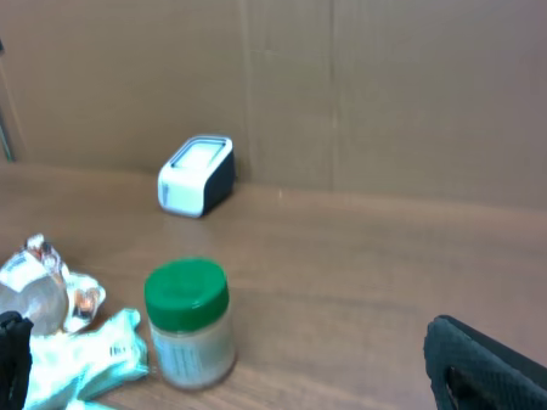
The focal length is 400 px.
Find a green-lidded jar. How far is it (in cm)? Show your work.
Pixel: (185, 290)
Opposite edges: (181, 260), (202, 387)
Size in pixels = sqrt((202 - 181)**2 + (387 - 260)**2) = 129 px
True size ~ 10.1 cm
Depth = focal length * true size / size in pixels = 400 * 10.1 / 129 = 31.3 cm
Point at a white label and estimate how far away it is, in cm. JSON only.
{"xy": [23, 270], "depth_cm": 41.0}
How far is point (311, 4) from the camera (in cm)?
55.9
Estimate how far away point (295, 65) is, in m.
0.601
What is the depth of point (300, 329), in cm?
36.6
